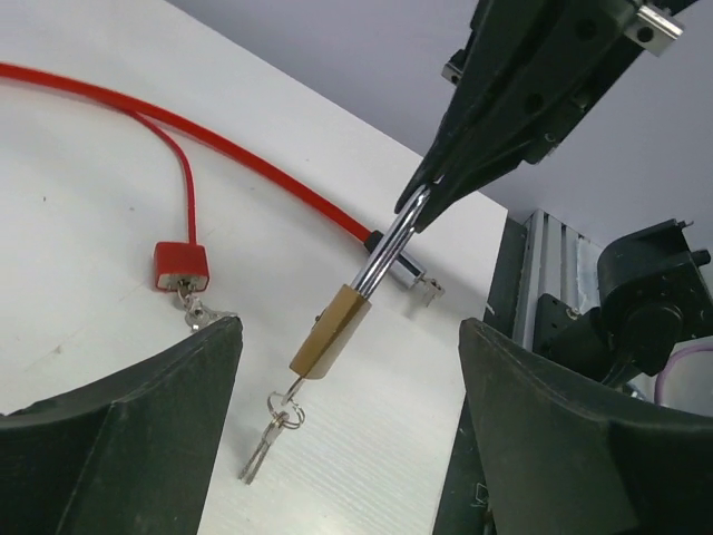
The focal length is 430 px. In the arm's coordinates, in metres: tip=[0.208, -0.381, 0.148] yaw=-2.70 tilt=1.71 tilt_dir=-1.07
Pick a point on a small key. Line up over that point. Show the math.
Small key: pixel (275, 426)
Going straight down, the gripper lands at: (249, 481)
Gap right in the picture: about 0.008 m
Gap up in the picture: about 0.029 m
Picture right, in the arm's axes = (cos(yaw), sin(yaw)) = (cos(-2.70), sin(-2.70)) = (-0.904, -0.427)
Picture up, in the arm's axes = (-sin(yaw), cos(yaw)) = (0.427, -0.904)
Move = gap right * picture right + gap up * picture up = 0.008 * (-0.904, -0.427) + 0.029 * (0.427, -0.904) = (0.005, -0.030) m
New position = tip + move = (0.208, -0.381) + (0.005, -0.030) = (0.213, -0.411) m
Distance to move = sqrt(0.005^2 + (-0.030)^2) = 0.030 m
Lined up before moving (within 0.02 m)? 0.030 >= 0.02, so no
